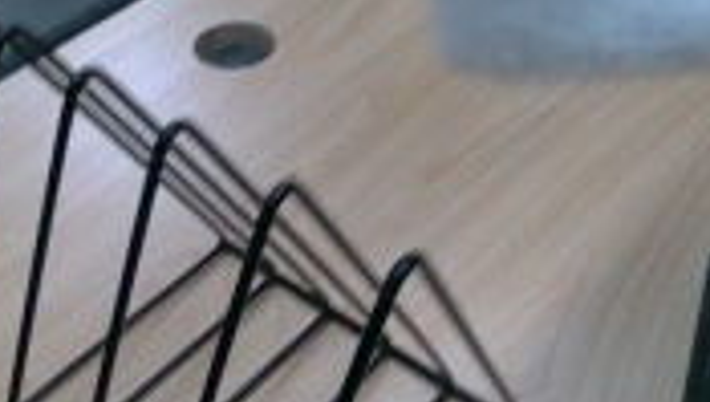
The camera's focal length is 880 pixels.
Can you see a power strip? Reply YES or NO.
NO
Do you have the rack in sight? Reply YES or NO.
YES
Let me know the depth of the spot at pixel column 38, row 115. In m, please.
0.481
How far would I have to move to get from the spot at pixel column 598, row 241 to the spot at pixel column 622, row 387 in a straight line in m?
0.080
